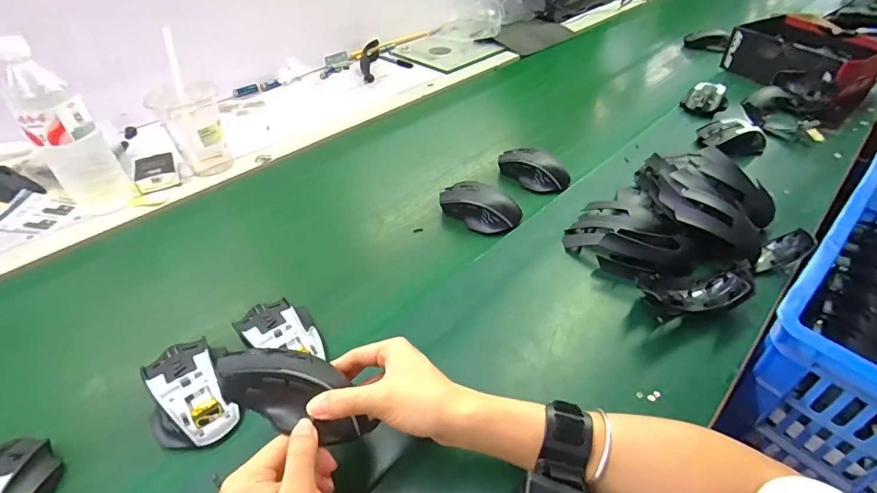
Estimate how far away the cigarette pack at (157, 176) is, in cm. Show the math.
Edge pixels: (134, 181), (177, 169)
Actual span ~ 6.8 cm
Apparent span = sqrt((177 - 134)**2 + (181 - 169)**2) = 45 px
Focal length ~ 450 px
Distance = focal length * actual span / apparent span = 450 * 6.8 / 45 = 68.0 cm
